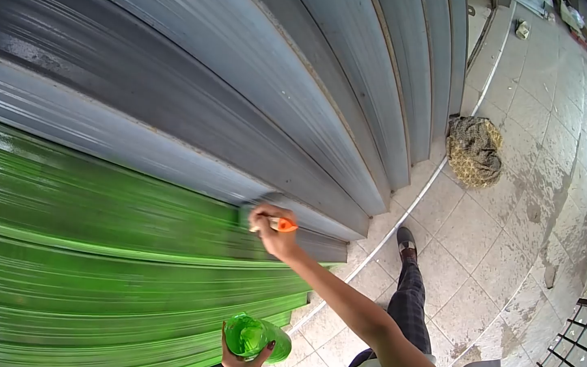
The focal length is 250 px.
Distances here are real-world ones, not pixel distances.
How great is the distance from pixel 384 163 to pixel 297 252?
605mm

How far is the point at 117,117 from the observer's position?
0.190 metres

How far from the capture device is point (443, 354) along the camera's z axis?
2.881 feet

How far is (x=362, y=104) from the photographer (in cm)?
56.9

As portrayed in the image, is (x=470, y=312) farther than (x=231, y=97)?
Yes

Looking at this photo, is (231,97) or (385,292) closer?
(231,97)

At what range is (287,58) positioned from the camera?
0.296 m

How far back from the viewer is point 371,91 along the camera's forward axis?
1.739 feet

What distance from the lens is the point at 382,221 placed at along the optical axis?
4.033ft

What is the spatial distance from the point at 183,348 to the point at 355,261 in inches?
36.04

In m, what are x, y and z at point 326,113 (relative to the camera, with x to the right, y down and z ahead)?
(0.058, -0.121, 0.419)

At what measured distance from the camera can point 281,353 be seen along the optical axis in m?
0.402

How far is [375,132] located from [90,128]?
2.248 feet

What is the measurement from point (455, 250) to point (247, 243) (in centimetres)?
109.0

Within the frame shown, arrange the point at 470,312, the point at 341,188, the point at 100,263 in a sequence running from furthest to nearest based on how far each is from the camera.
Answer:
the point at 470,312 → the point at 341,188 → the point at 100,263

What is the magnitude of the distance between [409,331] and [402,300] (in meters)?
0.171

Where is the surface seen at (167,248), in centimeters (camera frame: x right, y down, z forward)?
(-19.5, 10.1, 34.8)

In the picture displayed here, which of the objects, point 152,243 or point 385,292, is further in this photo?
point 385,292

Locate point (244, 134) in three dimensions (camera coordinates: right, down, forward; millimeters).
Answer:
(-71, -72, 358)

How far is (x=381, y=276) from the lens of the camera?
1.162m

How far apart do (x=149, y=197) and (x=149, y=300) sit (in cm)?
22.9

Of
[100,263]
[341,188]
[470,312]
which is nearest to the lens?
[100,263]

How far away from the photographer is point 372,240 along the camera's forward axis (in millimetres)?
1228
